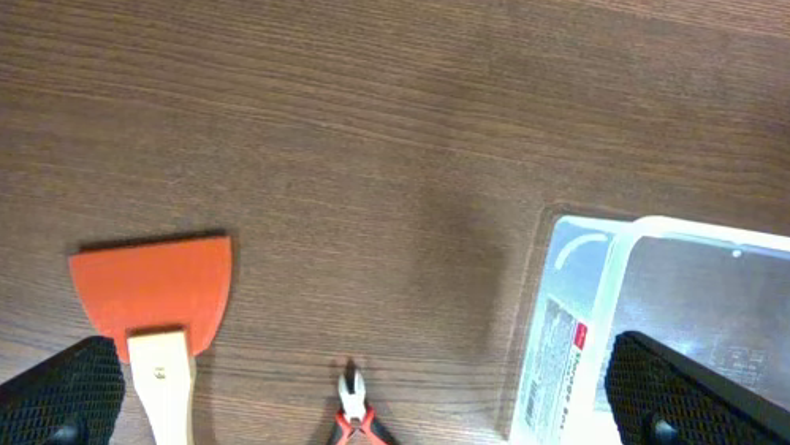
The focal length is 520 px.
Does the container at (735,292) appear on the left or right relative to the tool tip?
right
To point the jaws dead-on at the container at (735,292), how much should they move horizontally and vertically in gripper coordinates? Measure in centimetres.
right by 24.8 centimetres, down by 14.7 centimetres
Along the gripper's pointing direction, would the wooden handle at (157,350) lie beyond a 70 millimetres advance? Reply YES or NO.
YES
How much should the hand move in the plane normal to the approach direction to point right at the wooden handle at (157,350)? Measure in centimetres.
left by 12.7 centimetres, down by 15.6 centimetres
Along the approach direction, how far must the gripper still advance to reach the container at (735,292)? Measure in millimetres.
206 millimetres
